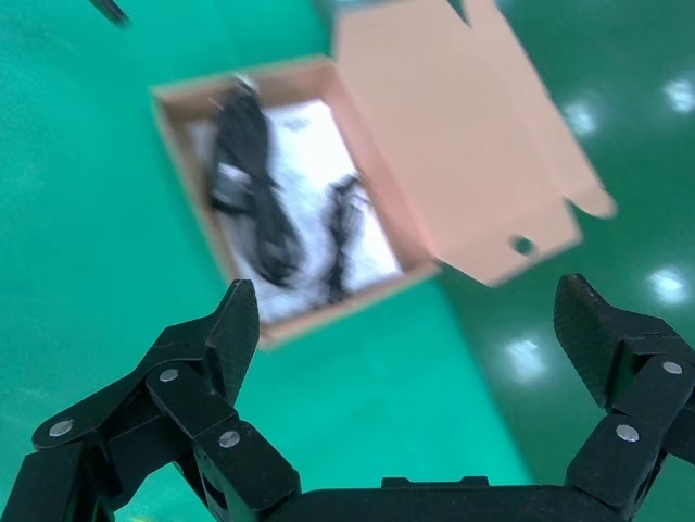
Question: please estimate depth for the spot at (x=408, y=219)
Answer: 45.6 cm.

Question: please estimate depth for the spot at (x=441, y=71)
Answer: 51.2 cm.

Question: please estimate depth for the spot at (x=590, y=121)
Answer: 57.5 cm.

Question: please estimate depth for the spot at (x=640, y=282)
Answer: 54.5 cm.

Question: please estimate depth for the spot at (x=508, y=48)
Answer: 55.6 cm.

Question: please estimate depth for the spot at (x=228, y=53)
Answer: 52.2 cm.

